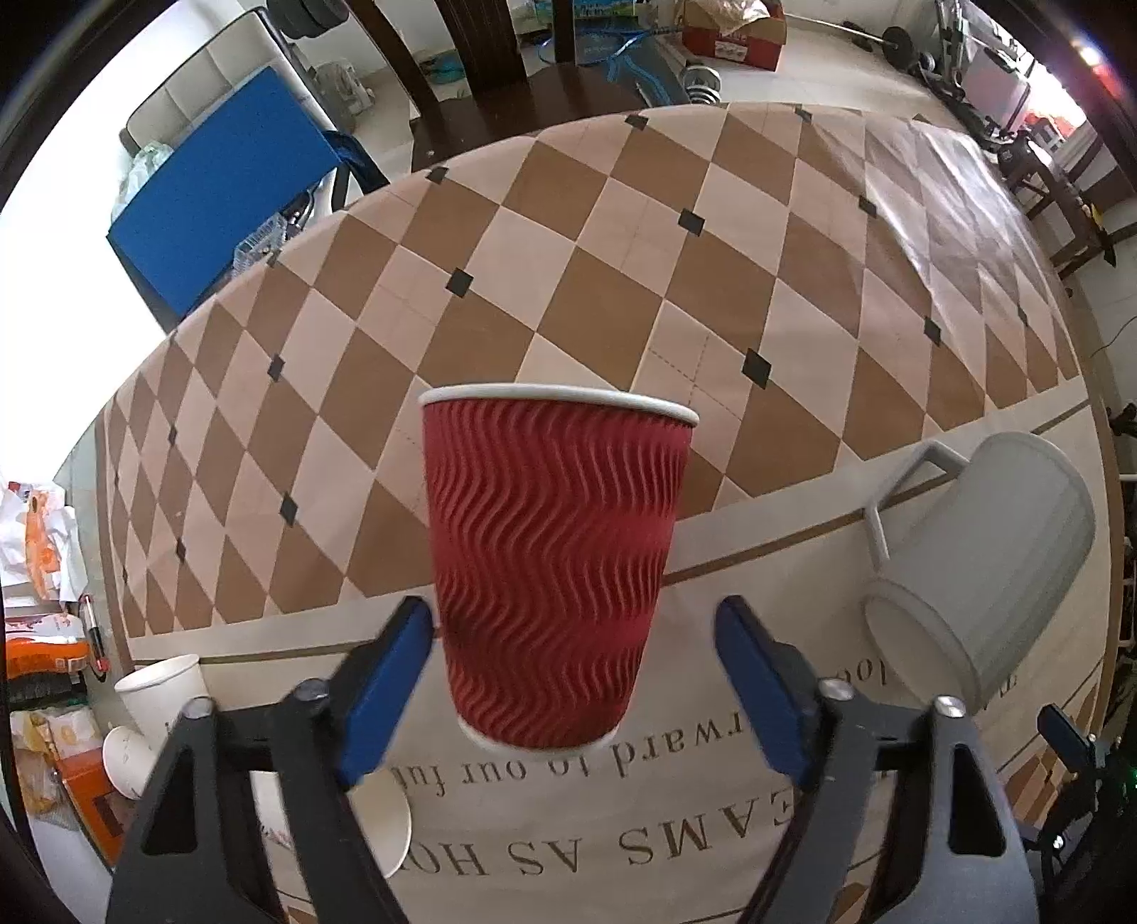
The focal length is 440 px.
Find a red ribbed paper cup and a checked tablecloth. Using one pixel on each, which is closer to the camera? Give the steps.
Red ribbed paper cup: pixel (555, 568), depth ≈ 10.3 cm
Checked tablecloth: pixel (639, 283), depth ≈ 18.7 cm
Comparison: 10.3 < 18.7
Closer: red ribbed paper cup
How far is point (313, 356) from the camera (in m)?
0.20
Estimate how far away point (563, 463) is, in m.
0.10
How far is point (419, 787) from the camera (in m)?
0.18
